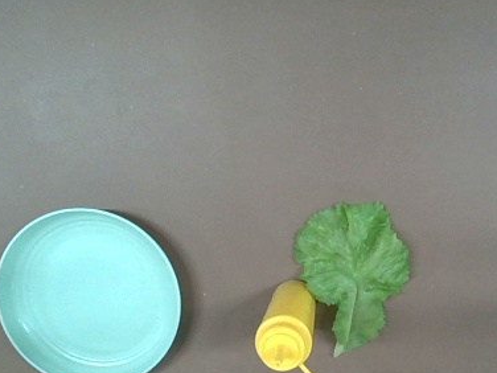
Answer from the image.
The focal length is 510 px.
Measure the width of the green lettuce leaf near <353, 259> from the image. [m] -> roughly 0.110 m
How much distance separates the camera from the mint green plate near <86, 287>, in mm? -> roughly 557 mm
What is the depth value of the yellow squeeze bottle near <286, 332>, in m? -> roughly 0.414 m
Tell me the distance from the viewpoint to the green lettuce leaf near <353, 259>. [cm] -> roughly 53.9 cm
